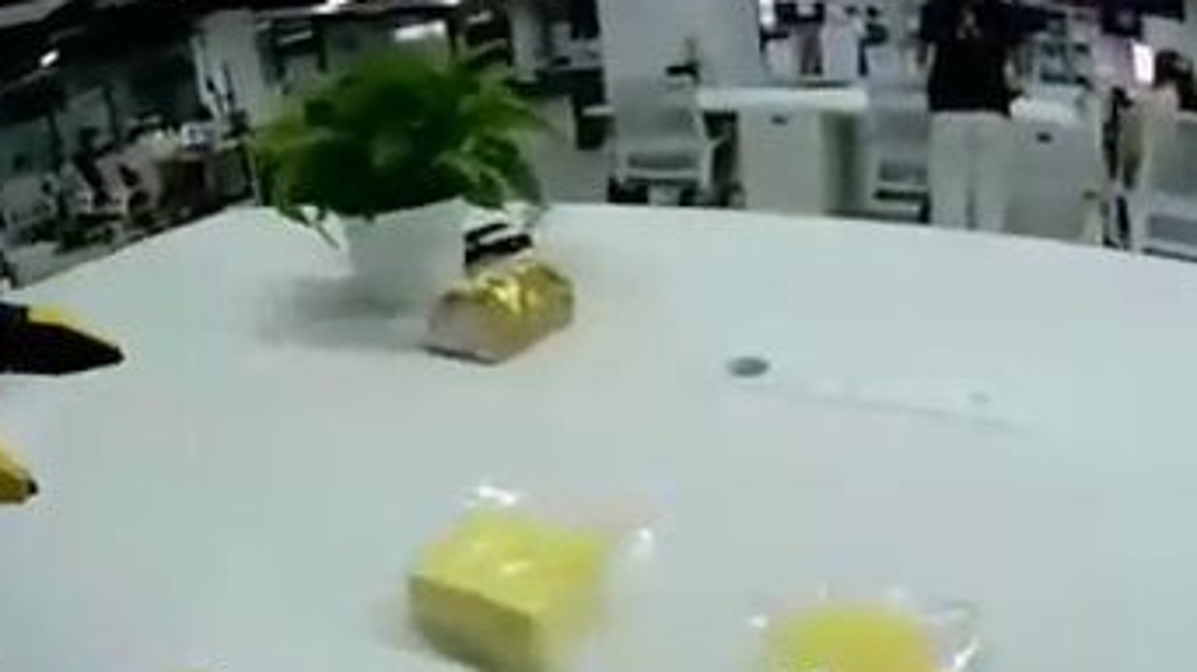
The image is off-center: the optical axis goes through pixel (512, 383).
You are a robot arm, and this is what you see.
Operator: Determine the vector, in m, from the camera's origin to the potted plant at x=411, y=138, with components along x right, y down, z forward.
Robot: (-0.116, -0.260, 0.815)
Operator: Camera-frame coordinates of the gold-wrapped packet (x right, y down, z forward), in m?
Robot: (-0.017, -0.051, 0.725)
